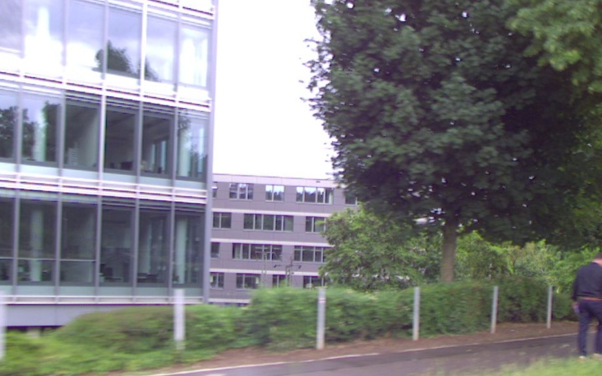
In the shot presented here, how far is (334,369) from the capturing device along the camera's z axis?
9.00 m

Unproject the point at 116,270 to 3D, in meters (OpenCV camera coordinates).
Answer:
(-8.71, 3.71, 31.68)

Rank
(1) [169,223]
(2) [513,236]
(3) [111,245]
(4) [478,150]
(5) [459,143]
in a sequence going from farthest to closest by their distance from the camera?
(3) [111,245] > (1) [169,223] > (2) [513,236] > (4) [478,150] > (5) [459,143]

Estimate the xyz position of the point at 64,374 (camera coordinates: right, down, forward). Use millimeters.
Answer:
(-2817, 2135, 7855)

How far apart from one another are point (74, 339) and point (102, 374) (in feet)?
6.30

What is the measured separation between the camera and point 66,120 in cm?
2913

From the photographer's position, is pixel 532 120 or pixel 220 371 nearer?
pixel 220 371

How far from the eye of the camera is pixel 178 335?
912 cm

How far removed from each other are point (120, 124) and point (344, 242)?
24.4 m

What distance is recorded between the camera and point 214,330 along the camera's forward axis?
32.4 feet

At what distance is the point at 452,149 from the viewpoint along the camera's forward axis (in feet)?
46.4

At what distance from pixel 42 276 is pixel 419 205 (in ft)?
48.1

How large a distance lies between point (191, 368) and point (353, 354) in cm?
277

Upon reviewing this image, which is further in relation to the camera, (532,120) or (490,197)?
(490,197)

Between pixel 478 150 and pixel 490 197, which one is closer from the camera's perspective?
pixel 478 150

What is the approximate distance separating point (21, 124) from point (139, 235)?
337 inches

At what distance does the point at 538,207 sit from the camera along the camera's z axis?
1690 centimetres

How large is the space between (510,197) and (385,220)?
280 centimetres

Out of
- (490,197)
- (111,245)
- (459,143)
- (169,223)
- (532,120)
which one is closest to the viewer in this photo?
(459,143)

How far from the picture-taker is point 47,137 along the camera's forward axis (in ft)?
96.3

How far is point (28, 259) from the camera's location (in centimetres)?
2375

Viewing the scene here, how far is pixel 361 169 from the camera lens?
16.2m

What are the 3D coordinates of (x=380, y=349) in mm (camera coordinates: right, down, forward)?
(1349, 2628, 11412)
